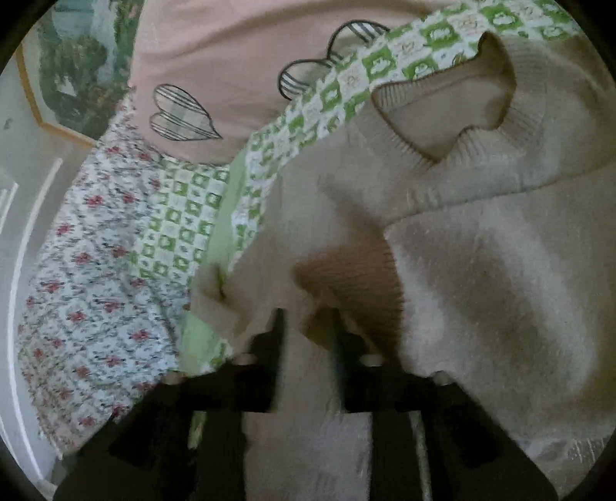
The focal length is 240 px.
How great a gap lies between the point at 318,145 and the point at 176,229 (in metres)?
0.48

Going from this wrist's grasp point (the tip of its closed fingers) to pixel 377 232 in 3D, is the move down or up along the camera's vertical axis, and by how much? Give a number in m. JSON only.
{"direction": "up", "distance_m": 0.051}

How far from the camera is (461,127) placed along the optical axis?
0.389 ft

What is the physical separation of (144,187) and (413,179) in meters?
0.67

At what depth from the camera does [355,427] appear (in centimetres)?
12.1

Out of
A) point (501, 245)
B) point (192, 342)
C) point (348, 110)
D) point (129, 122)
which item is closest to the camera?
point (501, 245)

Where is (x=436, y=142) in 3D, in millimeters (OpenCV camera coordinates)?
(90, -78, 133)

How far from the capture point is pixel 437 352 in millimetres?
101

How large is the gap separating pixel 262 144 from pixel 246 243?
7.44 inches

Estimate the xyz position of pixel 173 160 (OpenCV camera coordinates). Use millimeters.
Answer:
(-378, -271, 567)

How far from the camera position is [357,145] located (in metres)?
0.18

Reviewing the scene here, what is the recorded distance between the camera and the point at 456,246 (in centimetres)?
10.3

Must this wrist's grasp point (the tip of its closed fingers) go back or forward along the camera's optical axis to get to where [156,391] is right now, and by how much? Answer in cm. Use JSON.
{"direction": "back", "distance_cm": 6.8}

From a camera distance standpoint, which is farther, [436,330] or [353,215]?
[353,215]

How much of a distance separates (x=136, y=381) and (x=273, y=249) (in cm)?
53.6

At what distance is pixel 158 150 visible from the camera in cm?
54.7

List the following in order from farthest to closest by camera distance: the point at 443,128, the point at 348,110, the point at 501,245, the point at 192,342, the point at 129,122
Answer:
the point at 129,122
the point at 192,342
the point at 348,110
the point at 443,128
the point at 501,245

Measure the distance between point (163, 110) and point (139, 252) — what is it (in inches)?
14.52

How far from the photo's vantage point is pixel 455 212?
4.28 inches

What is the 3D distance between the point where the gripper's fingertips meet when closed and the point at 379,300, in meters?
0.04

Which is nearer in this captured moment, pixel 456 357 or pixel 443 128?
pixel 456 357

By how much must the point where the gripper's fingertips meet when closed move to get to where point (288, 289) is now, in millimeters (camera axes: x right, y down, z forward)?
(-16, -6, 80)

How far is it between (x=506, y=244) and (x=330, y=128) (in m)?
0.22

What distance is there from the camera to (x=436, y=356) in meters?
0.10

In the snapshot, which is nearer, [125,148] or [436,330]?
[436,330]

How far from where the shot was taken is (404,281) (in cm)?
12.7

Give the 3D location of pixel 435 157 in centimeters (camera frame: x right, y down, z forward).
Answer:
(8.7, -6.5, 13.2)
